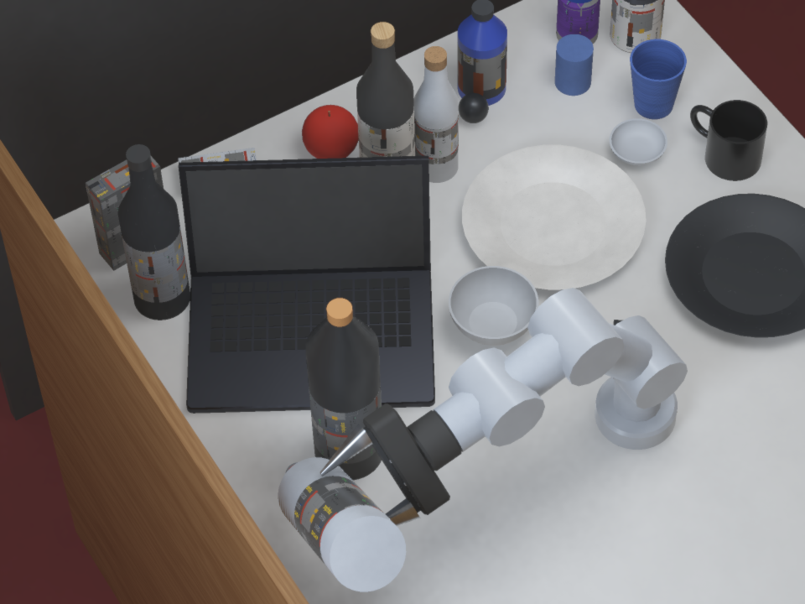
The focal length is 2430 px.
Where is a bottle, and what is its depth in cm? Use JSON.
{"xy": [341, 525], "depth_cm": 267.5}
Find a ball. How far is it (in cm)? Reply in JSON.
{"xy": [473, 107], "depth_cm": 337.7}
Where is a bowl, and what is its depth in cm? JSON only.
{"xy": [492, 304], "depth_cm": 321.9}
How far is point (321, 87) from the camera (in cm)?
387.3
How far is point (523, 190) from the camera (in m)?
3.333
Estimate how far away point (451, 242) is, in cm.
328.8
